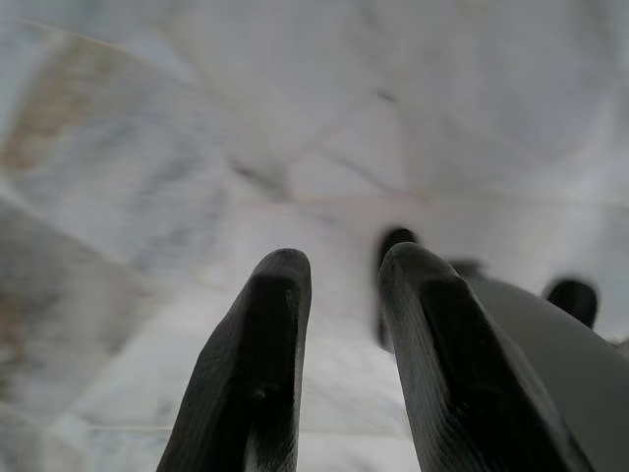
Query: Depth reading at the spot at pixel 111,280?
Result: 0.757 metres
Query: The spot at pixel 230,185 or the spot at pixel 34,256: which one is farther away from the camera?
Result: The spot at pixel 34,256
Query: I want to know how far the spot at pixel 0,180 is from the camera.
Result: 0.769 metres
